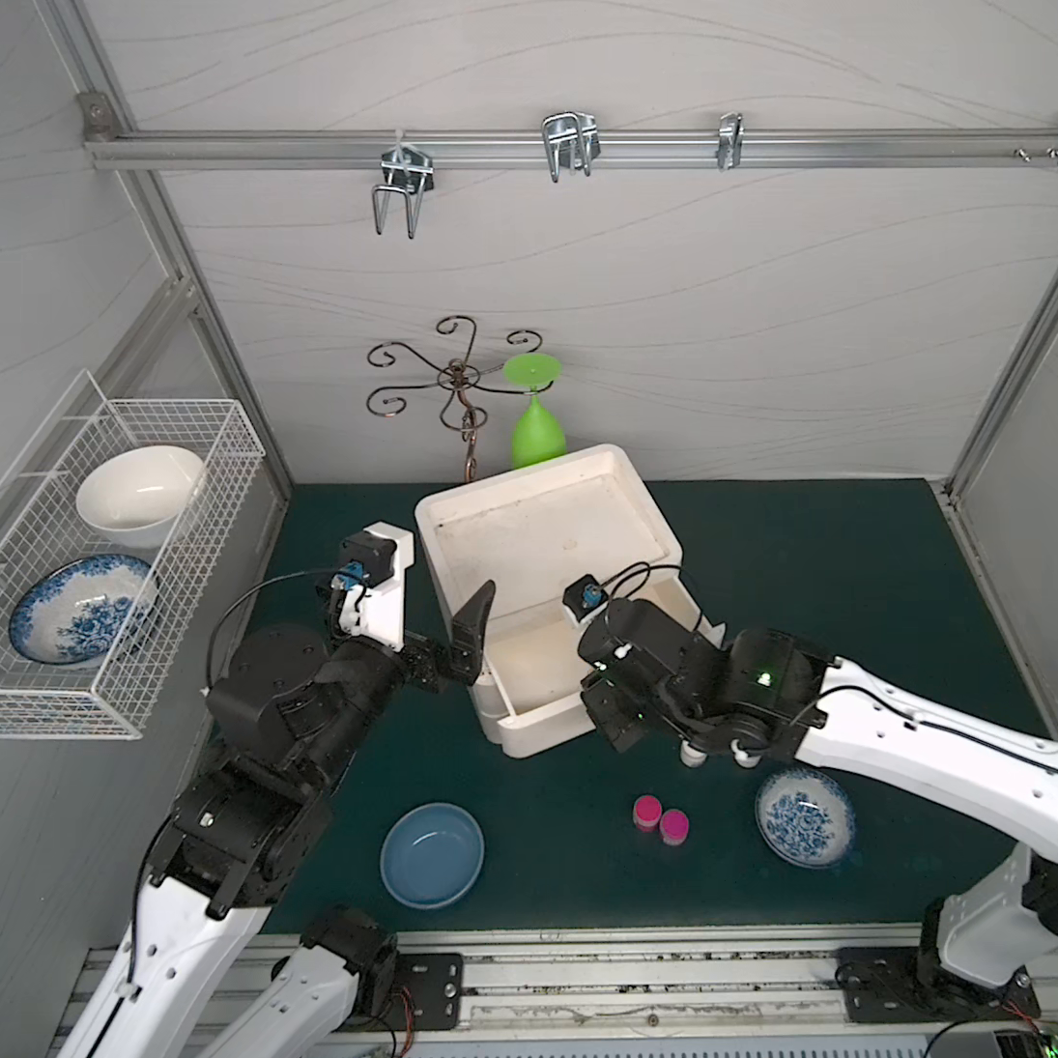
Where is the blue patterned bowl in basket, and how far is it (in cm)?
(87, 609), 66.3 cm
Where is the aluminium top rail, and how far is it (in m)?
(619, 148), 0.813 m
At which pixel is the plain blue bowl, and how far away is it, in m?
(432, 855), 0.821 m
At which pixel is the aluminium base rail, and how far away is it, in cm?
(504, 986), 75.9 cm
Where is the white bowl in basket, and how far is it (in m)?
(137, 496), 0.747 m
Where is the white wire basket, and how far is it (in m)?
(59, 597), 0.648 m
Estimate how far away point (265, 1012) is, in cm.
56.8
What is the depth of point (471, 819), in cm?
82.6
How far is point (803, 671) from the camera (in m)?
0.48
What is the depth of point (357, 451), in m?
1.21
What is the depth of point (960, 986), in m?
0.64
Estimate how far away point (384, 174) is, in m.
0.80
